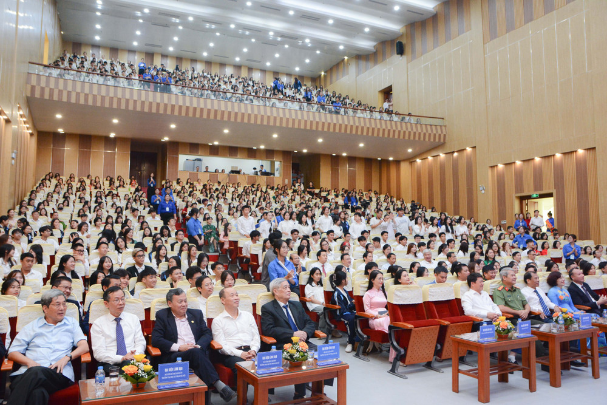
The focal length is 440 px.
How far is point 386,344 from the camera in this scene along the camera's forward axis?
15.4 ft

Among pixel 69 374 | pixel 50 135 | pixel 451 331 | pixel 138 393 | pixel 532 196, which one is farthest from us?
pixel 50 135

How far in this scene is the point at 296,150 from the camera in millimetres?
17656

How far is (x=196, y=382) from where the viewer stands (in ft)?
8.56

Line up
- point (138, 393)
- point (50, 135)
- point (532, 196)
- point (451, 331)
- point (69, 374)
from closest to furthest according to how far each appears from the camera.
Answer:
1. point (138, 393)
2. point (69, 374)
3. point (451, 331)
4. point (532, 196)
5. point (50, 135)

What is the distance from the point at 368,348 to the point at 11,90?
833 centimetres

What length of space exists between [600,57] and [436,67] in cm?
560

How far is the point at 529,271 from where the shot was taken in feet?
16.5

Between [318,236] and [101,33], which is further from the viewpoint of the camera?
[101,33]

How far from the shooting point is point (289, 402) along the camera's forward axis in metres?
2.96

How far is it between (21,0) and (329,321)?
8.78 m

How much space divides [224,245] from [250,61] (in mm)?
13422

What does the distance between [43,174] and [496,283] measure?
1488cm

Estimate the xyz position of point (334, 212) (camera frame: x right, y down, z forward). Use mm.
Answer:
(786, 249, 11281)

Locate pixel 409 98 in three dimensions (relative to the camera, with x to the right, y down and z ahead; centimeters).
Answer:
(400, -392, 1661)

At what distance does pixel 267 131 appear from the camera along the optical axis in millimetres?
14414

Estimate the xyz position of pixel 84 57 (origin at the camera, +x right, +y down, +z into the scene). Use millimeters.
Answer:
(-6447, -4244, 12922)

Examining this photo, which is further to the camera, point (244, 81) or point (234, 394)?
point (244, 81)

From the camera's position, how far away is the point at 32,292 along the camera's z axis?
4.03m

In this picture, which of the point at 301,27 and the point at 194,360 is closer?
the point at 194,360

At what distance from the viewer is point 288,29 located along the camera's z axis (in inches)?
647

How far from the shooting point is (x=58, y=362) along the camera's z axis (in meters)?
2.83

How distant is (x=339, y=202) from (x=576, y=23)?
8.19 m
